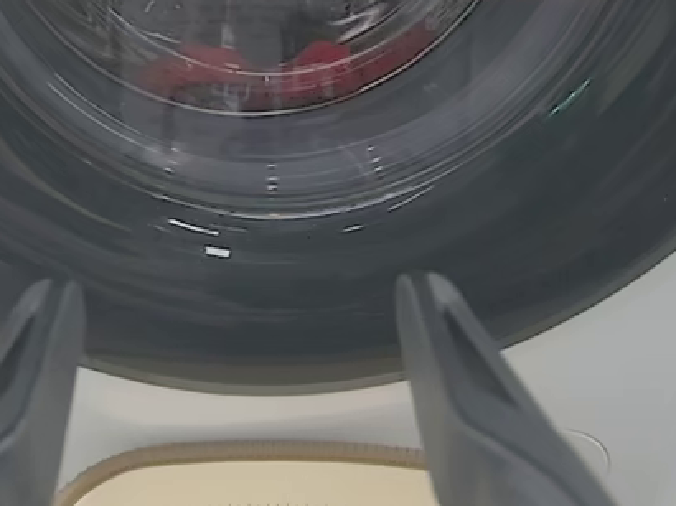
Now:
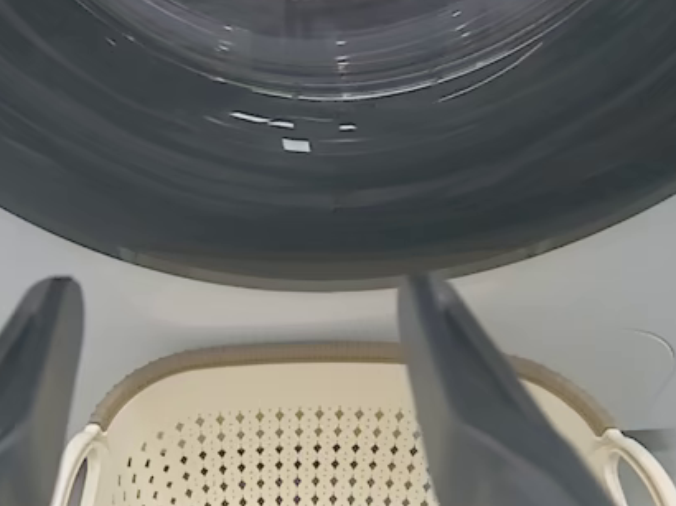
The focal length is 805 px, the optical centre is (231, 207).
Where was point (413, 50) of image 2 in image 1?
[350, 170]
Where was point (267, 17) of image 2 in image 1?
[217, 138]
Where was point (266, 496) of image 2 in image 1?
out of view
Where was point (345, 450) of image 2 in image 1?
out of view
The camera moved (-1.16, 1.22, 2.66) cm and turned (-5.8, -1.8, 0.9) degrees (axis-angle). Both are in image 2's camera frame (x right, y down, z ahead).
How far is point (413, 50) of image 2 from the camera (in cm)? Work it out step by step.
In image 1: (350, 170)
Lens distortion: small
Corrected for the turn = (350, 170) rotated by (5.8, 1.8, -0.9) degrees = (376, 85)
Parallax in x = 376 - 413 = -37 px
Pixels from centre = 376 - 231 = 145 px
Depth = (focal length * move right - pixels from centre * move ahead) / parallax = (805 * (-1.16) - 145 * 2.66) / (-37) = (-933.8 - 385.7) / (-37) = -1319.5 / (-37) = 35.7 cm
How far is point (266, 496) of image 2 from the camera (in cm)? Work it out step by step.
In image 1: out of view, so can't triangulate
Estimated depth ≈ 50.4 cm
